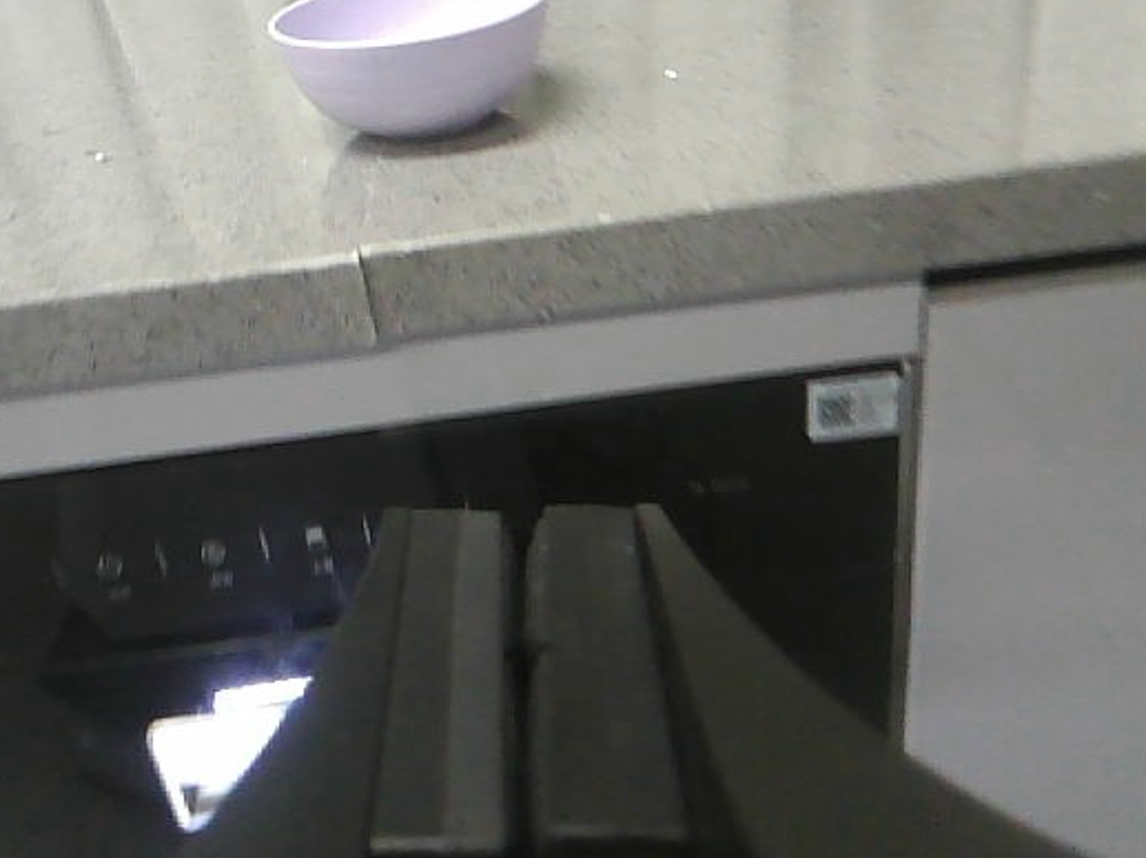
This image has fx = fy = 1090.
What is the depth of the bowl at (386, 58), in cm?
49.9
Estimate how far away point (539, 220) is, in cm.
43.3
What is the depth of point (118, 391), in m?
0.458
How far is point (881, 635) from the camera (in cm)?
54.6
